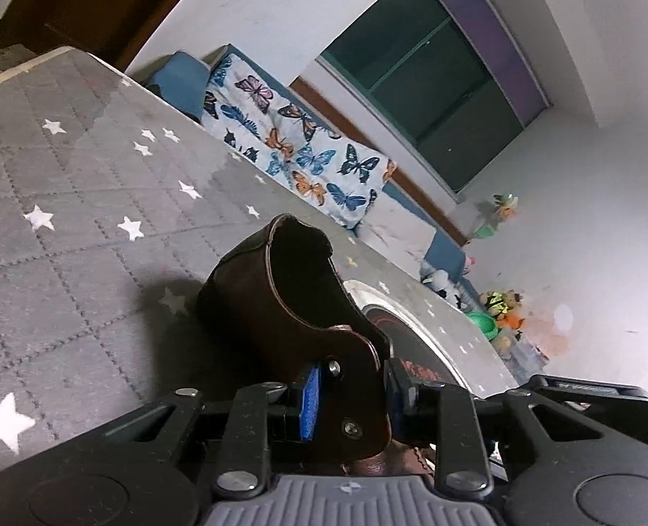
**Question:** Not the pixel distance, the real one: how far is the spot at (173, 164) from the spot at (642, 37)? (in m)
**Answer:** 2.89

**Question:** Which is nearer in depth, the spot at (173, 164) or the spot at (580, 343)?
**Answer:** spot at (173, 164)

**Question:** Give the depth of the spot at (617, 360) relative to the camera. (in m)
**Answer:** 1.88

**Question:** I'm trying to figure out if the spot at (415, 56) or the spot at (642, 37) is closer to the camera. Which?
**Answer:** spot at (642, 37)

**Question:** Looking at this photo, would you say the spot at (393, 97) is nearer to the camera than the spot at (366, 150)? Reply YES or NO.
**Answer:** NO

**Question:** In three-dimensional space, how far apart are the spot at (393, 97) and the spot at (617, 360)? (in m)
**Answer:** 2.52

